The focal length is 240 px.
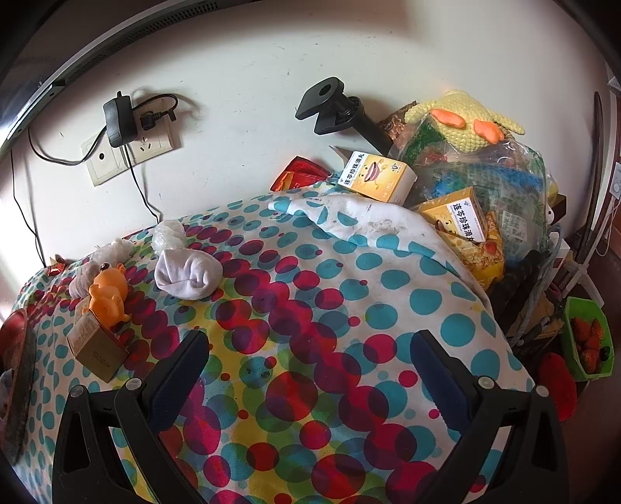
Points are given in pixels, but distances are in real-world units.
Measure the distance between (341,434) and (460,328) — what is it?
103 mm

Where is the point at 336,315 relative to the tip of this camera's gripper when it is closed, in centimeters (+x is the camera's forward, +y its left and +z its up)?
(5.1, -2.0, -0.3)

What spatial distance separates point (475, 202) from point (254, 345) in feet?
0.783

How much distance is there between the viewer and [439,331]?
0.471ft

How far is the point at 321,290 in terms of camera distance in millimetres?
202

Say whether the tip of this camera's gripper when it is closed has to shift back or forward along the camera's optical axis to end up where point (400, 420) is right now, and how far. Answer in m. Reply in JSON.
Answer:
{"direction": "back", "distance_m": 0.018}

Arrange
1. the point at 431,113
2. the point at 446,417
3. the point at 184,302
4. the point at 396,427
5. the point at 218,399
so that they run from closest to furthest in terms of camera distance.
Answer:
the point at 446,417 → the point at 396,427 → the point at 218,399 → the point at 184,302 → the point at 431,113

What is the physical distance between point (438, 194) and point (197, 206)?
1.196 ft

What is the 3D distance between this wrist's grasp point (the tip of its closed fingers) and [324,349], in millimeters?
38

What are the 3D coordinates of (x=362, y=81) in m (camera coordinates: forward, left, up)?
(0.292, -0.084, 0.287)

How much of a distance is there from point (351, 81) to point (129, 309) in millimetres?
438

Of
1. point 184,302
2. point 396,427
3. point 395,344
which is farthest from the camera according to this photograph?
point 184,302

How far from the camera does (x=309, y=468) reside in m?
0.096

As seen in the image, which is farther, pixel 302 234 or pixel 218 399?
pixel 302 234

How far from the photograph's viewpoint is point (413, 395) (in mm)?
121

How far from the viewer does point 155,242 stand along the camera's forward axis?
0.753 feet

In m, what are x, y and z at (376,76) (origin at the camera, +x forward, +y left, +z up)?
(0.287, -0.108, 0.302)

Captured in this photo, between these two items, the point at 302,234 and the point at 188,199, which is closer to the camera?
the point at 302,234

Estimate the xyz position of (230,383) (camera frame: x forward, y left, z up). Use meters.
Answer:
(0.141, 0.053, -0.081)

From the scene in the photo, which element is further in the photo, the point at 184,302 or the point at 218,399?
the point at 184,302

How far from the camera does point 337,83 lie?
0.225 m

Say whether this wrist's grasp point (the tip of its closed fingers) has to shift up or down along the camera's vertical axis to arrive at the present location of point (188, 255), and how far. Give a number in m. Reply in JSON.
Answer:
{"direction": "up", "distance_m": 0.043}

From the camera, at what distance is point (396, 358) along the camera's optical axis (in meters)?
0.143

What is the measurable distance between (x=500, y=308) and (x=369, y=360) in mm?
158

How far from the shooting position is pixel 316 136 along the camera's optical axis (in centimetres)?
33.9

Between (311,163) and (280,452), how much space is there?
0.366 meters

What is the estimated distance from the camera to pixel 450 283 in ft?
0.539
